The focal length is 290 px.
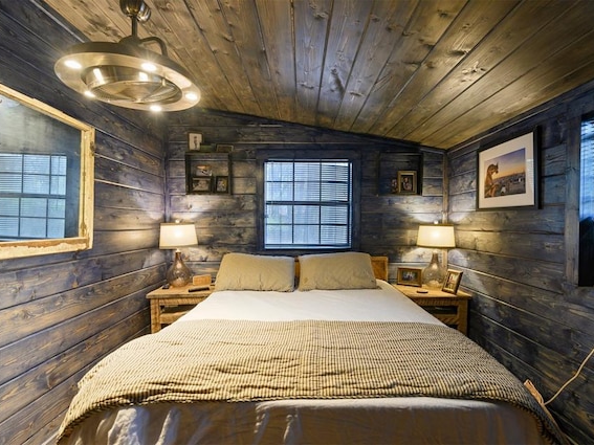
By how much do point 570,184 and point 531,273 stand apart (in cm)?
63

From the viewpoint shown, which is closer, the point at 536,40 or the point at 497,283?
the point at 536,40

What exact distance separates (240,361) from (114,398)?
1.46ft

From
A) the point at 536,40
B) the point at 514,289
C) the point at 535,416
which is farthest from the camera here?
the point at 514,289

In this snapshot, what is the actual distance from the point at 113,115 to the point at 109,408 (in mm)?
2009

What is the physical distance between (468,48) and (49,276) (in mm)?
2487

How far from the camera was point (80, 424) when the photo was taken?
1055mm

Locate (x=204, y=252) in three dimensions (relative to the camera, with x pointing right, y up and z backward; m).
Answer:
(-0.98, -0.32, -3.10)

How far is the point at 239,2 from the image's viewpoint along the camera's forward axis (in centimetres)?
135

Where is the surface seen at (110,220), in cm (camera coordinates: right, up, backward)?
(-138, 2, -217)

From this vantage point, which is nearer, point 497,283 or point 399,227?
point 497,283

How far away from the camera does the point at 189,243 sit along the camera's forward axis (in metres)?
2.80

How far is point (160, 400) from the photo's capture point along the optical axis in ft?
3.41

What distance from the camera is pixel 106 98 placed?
1308mm

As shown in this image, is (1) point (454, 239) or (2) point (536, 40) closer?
(2) point (536, 40)

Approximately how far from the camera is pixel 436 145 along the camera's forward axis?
2.99 m

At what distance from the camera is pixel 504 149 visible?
221 cm

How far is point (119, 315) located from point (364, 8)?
2.57 metres

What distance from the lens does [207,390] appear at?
3.49 feet

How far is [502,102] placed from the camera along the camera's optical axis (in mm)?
1901

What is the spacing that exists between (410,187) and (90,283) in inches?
114

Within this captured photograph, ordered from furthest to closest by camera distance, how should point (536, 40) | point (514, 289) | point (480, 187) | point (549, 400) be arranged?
1. point (480, 187)
2. point (514, 289)
3. point (549, 400)
4. point (536, 40)

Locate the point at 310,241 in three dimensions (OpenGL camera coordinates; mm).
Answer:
(151, -207, -3177)
